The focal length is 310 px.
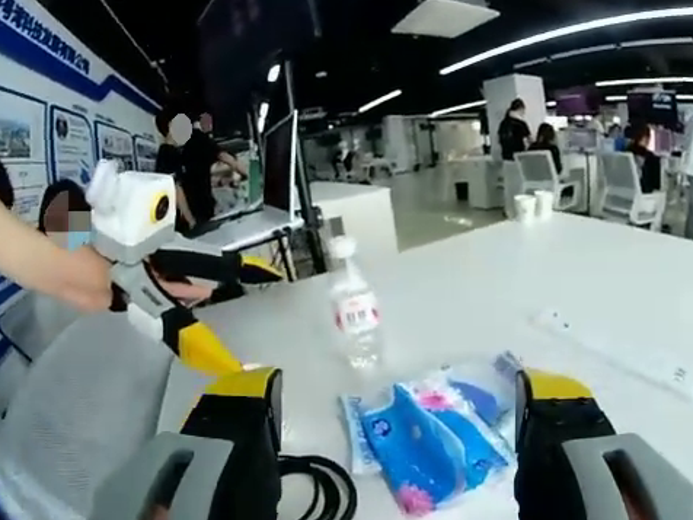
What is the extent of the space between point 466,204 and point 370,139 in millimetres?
2012

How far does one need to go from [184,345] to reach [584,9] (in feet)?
14.31

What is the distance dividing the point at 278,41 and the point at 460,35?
3683 mm

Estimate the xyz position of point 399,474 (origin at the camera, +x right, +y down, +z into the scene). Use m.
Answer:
(0.038, 0.192, 0.222)

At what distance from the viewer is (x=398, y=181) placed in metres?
4.93

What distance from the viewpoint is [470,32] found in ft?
10.07

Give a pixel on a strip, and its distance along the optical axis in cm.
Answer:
(628, 353), 25.9 cm

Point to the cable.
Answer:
(307, 495)

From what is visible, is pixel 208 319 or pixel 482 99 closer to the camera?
pixel 208 319

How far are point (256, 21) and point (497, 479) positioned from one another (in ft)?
2.88

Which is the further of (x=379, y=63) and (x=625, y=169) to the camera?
(x=379, y=63)

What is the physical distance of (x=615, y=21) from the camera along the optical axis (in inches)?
65.88

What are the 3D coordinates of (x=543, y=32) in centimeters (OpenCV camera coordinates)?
(247.2, -300.1, 257.0)

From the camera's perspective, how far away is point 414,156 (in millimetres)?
4971

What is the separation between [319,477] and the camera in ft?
0.79

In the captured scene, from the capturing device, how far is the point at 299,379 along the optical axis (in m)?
0.40

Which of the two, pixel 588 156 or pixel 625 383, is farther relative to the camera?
pixel 588 156

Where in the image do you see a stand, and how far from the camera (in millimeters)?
(291, 102), 710 millimeters

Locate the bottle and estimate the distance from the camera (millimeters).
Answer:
(355, 306), 366 millimeters

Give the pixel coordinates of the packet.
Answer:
(431, 444)

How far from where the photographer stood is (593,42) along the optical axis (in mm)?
2718

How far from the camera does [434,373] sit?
1.125ft
